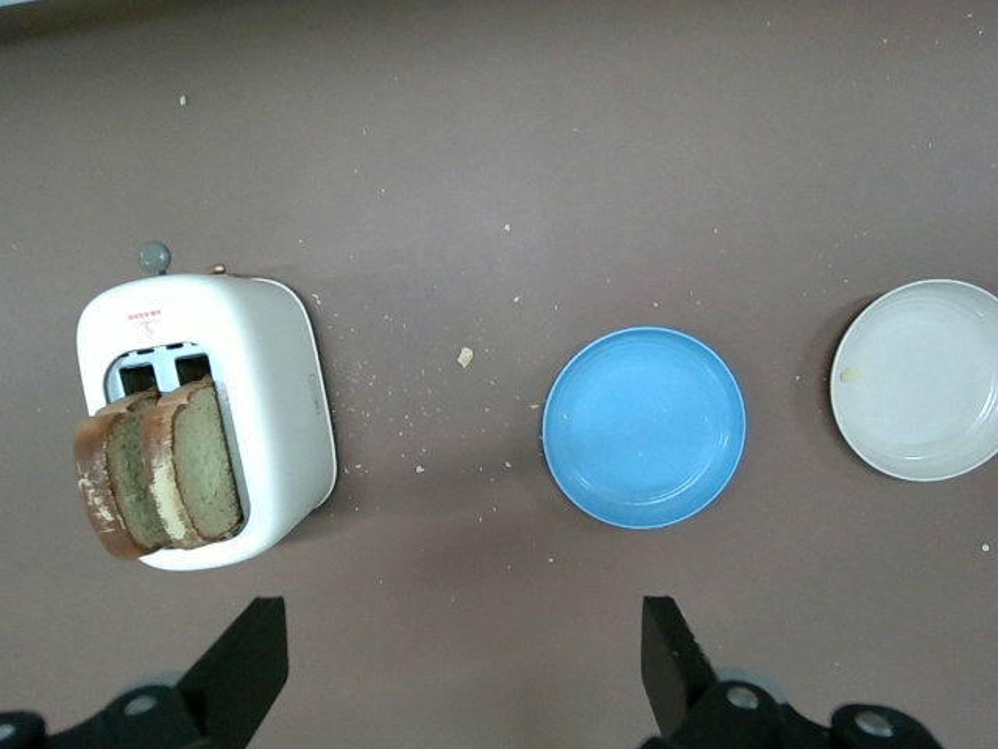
### If this photo were flipped left to right, which half would the toaster appear in, left or right?
right

### If I push the toaster from its left side, will it move away from the centre or toward the centre of the photo?
toward the centre

